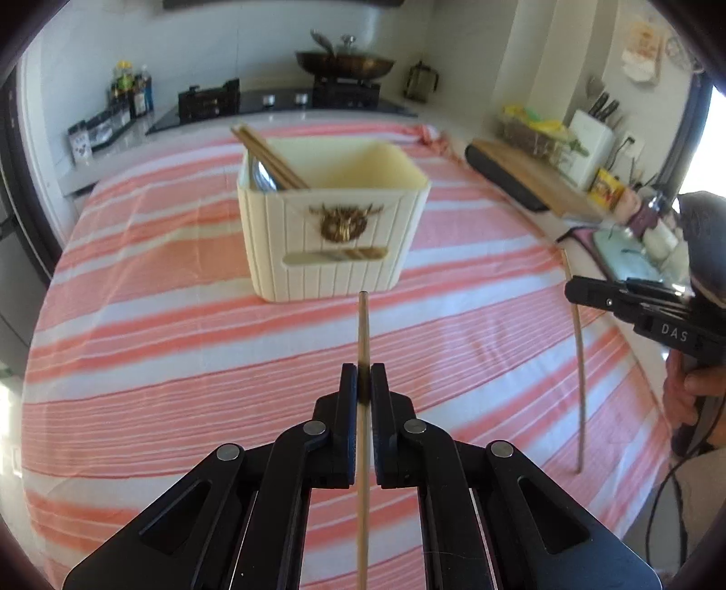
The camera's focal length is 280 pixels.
Point (x=177, y=176) and the cream bin located at (x=333, y=218): which of them is farther from the lens?
A: point (x=177, y=176) B: the cream bin located at (x=333, y=218)
=> A
From the camera, how far is point (x=188, y=462)?
A: 33 cm B: 68 cm C: 16 cm D: 140 cm
=> C
What's the distance between the striped tablecloth located at (x=159, y=317) and the cream bin located at (x=333, y=218)?
A: 13 cm B: 21 cm C: 9 cm
=> B
